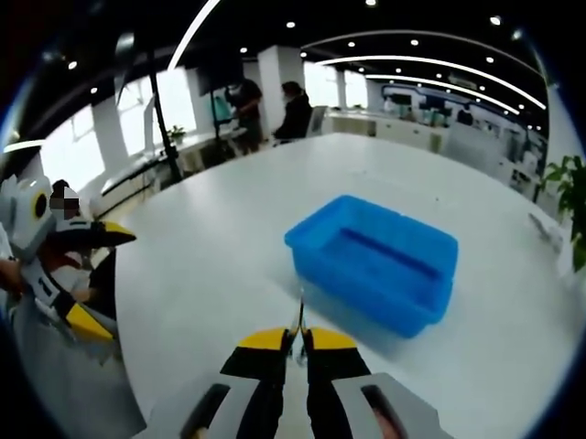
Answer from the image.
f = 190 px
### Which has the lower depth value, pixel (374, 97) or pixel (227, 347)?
Pixel (227, 347)

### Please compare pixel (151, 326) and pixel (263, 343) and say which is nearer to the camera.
Pixel (263, 343)

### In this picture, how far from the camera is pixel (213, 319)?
18.4cm

